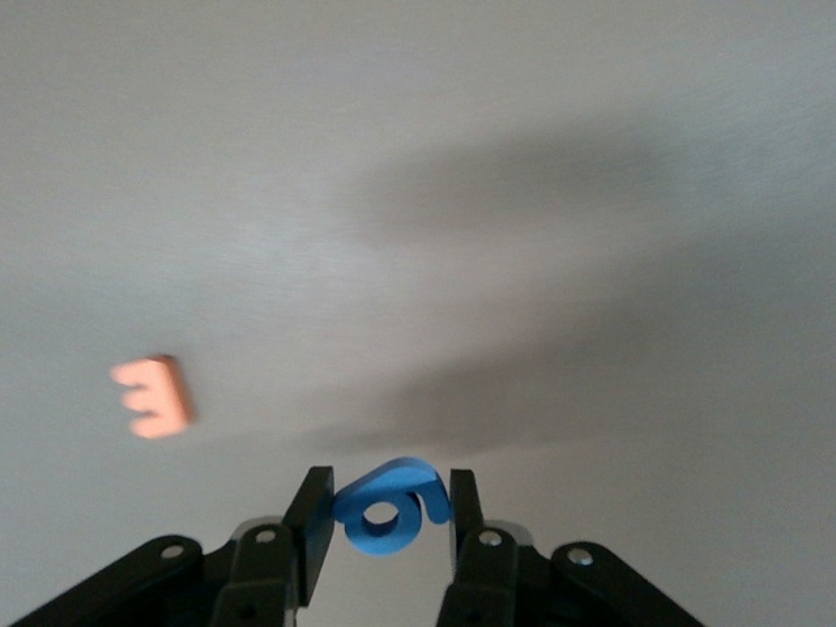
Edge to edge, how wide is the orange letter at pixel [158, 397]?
2.7 centimetres.

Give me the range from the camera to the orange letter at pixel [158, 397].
21.1 centimetres.

